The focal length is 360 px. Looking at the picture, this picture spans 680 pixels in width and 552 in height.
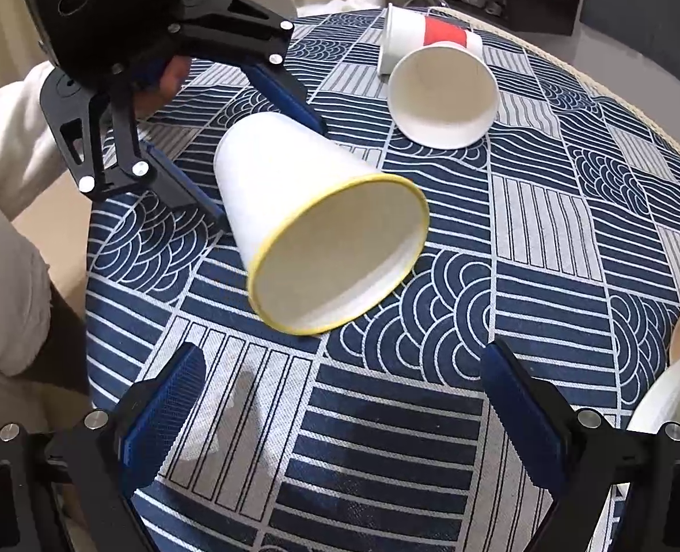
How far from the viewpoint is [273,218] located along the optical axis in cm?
10.4

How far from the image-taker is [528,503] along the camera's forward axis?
105 mm

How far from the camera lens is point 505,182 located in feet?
0.682

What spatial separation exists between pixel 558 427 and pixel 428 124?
0.218m

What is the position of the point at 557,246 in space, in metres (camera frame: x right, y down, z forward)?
(0.126, -0.015, 0.177)

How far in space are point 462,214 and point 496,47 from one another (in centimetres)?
35.0

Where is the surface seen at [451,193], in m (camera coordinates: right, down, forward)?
(0.067, -0.049, 0.202)

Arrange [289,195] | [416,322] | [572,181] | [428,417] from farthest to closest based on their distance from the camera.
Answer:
[572,181], [416,322], [428,417], [289,195]

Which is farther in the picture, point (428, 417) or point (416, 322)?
point (416, 322)

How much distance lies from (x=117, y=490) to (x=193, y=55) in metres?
0.200

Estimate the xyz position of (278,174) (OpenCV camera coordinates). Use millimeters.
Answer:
(-21, -34, 114)

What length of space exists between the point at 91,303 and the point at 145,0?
6.35 inches

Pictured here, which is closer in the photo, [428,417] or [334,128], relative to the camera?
[428,417]

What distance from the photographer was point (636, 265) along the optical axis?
0.549ft

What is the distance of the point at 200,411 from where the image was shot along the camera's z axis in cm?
13.1

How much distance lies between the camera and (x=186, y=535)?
100 millimetres

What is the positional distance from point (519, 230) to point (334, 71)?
23.8 centimetres

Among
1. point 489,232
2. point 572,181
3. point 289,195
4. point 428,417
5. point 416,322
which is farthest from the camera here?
point 572,181

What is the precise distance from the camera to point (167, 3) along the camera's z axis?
0.129 meters

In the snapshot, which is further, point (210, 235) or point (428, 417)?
point (210, 235)

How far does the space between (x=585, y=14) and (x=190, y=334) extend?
47.83 inches

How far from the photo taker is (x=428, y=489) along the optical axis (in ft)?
0.373

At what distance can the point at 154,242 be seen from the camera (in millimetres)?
184
